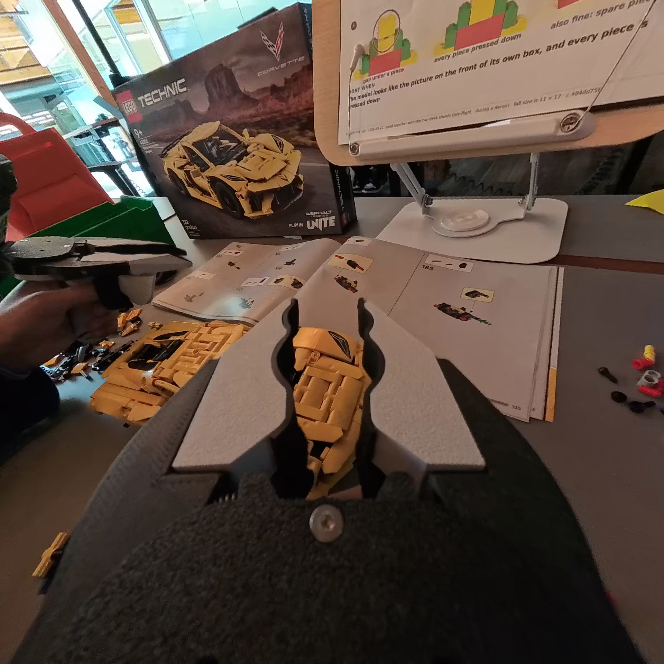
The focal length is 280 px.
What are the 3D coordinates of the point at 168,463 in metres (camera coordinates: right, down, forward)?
(-0.037, 0.030, 0.063)

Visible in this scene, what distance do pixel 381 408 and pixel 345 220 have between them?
0.440 meters

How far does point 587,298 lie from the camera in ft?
0.844

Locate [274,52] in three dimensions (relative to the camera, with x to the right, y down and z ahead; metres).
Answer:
(-0.069, -0.339, 0.338)

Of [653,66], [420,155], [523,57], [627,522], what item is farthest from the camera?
[420,155]

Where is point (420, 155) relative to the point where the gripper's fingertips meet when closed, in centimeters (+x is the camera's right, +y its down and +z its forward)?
(9.2, -16.8, 13.7)

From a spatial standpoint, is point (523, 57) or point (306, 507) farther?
point (523, 57)

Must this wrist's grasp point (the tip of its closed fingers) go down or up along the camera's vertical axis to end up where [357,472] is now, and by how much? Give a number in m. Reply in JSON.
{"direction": "down", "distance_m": 0.114}

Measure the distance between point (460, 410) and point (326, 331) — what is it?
0.172 m

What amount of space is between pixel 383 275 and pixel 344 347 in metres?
0.142

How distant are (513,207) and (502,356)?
0.909 feet

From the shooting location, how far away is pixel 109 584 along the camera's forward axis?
0.043 m

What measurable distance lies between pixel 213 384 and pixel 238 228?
534 millimetres

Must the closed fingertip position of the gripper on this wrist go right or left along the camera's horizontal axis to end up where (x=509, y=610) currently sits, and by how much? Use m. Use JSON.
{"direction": "right", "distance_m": 0.026}

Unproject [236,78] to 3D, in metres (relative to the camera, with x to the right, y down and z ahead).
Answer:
(-0.128, -0.340, 0.373)

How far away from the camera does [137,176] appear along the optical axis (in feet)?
10.944

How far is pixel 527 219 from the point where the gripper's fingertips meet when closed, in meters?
0.360

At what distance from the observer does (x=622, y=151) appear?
1.705m

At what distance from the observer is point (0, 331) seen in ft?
0.851

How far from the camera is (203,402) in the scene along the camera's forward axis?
0.078 m

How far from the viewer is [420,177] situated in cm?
172.6

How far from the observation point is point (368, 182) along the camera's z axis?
2.220 meters

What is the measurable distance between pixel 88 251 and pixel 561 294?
1.655 ft

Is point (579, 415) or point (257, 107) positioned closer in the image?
point (579, 415)

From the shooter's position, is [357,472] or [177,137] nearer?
[357,472]

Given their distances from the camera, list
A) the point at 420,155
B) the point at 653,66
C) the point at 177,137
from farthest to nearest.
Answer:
the point at 177,137 → the point at 420,155 → the point at 653,66

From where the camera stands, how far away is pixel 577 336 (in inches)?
9.15
